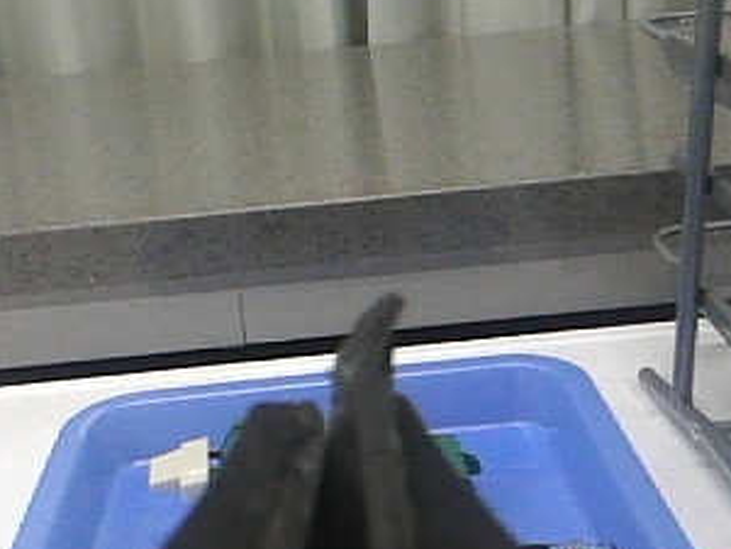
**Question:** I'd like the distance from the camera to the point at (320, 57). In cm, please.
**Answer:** approx. 121.6cm

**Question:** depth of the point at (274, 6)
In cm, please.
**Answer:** approx. 126.6cm

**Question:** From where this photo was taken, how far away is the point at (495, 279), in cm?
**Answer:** approx. 72.3cm

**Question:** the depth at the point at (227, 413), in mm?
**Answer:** approx. 612mm

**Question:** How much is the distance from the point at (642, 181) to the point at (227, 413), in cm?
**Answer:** approx. 27.6cm

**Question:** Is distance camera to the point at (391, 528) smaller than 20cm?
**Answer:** yes

